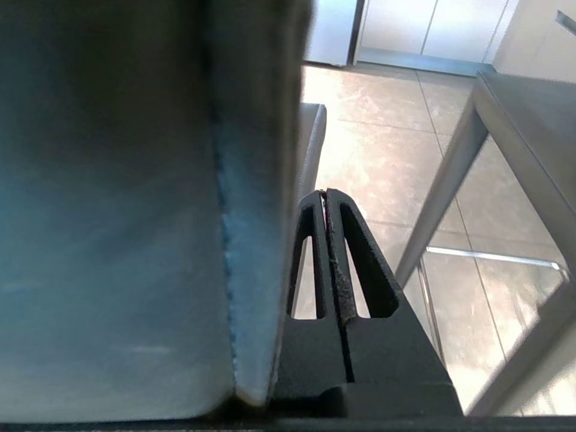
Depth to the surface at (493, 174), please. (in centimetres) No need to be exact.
Maybe 143 centimetres.
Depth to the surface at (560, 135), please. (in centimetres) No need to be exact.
Maybe 46 centimetres.
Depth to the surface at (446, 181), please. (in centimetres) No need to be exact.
Maybe 71 centimetres.
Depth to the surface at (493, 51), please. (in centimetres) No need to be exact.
Maybe 195 centimetres.
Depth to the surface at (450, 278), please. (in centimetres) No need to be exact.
Maybe 105 centimetres.
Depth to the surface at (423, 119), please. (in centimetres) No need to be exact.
Maybe 170 centimetres.
